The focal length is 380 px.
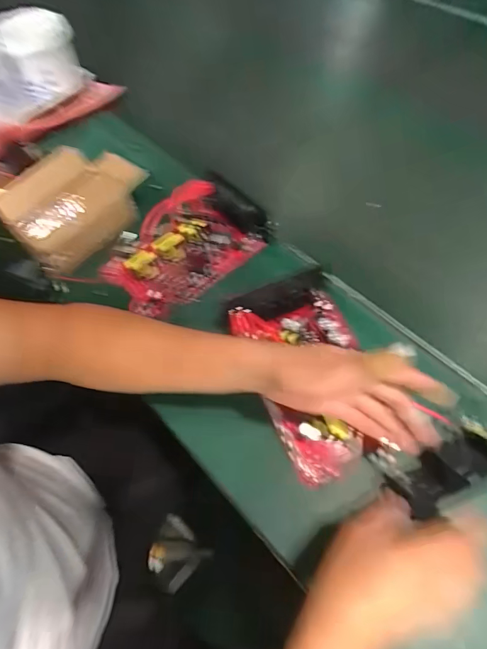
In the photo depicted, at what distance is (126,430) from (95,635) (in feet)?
0.840

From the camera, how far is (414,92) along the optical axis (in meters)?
1.111

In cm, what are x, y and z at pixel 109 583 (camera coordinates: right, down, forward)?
(-16.0, 31.1, 45.5)

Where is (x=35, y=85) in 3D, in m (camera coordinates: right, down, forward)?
(-0.370, -0.426, 0.676)

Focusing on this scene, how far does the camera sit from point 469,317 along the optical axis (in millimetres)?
672

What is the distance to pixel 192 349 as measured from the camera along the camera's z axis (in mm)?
358

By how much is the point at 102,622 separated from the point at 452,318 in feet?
2.267

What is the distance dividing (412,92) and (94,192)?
3.363ft

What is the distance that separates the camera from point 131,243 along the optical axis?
54.8 centimetres

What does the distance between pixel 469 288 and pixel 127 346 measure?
1.886 ft

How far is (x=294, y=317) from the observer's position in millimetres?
450

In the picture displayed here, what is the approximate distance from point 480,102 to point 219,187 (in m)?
0.899

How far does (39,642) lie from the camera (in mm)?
323

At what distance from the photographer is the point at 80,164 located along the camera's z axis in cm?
55.4

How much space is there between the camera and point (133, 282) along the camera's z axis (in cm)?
53.1

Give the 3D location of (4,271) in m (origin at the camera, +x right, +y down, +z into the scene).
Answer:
(-0.272, -0.060, 0.431)

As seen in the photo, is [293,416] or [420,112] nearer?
[293,416]

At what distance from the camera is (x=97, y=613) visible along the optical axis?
0.423 meters

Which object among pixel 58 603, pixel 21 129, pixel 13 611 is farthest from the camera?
pixel 21 129

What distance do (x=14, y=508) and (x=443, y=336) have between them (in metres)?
0.689

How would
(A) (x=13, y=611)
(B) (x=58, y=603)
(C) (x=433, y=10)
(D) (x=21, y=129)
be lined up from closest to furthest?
(A) (x=13, y=611) < (B) (x=58, y=603) < (D) (x=21, y=129) < (C) (x=433, y=10)

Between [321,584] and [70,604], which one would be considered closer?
[321,584]

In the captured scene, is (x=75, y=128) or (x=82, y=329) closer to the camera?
(x=82, y=329)
